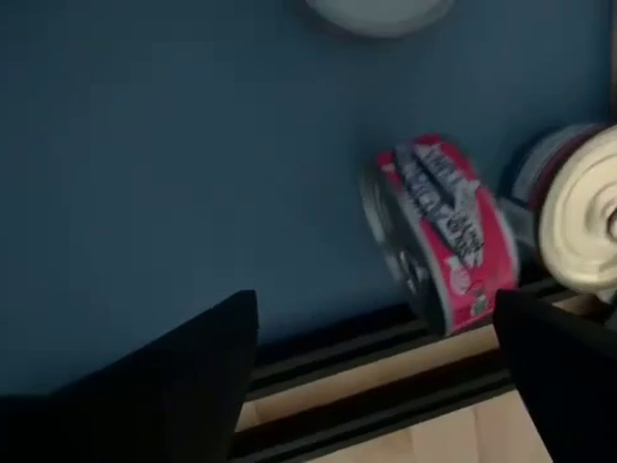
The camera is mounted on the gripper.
The spot at pixel (x=23, y=125) appears at a camera distance of nineteen centimetres.
The spot at pixel (x=144, y=242) sits twenty-one centimetres from the camera.
From the look of it, the spot at pixel (x=243, y=151) is twenty centimetres from the camera.
The spot at pixel (x=454, y=77) sits twenty-one centimetres from the camera.
The photo places the spot at pixel (x=423, y=22) at a depth of seventeen centimetres.
Between the spot at pixel (x=89, y=116) and the spot at pixel (x=289, y=338), the one that lies farther from the camera is the spot at pixel (x=289, y=338).
The estimated distance from the spot at pixel (x=423, y=22) to the spot at pixel (x=23, y=125) is eighteen centimetres.
